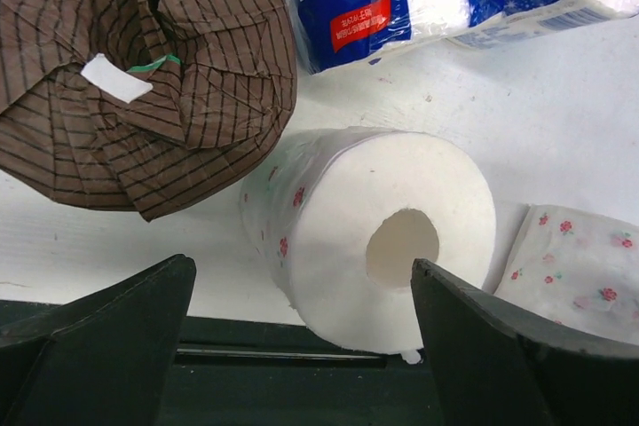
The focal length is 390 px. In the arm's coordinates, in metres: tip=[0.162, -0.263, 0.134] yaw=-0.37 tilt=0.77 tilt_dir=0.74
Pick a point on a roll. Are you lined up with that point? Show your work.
Roll: at (366, 199)
Spot straight below the gripper: (287, 251)
Error right in the image ≈ 0.033 m
Error up in the image ≈ 0.021 m
Image right, in the arm's axes = (cos(yaw), sin(yaw)) = (cos(-0.37), sin(-0.37)) = (0.932, -0.362)
Image up, in the arm's axes = (-sin(yaw), cos(yaw)) = (0.362, 0.932)
Move = error right × image right + error up × image up = 0.033 × (0.932, -0.362) + 0.021 × (0.362, 0.932) = (0.038, 0.008) m
Target = tip + move = (0.162, -0.263) + (0.038, 0.008) = (0.200, -0.255) m
Length of the move = √(0.038² + 0.008²) = 0.039 m
Lined up (within 0.02 m)? 0.039 ≥ 0.02, so no
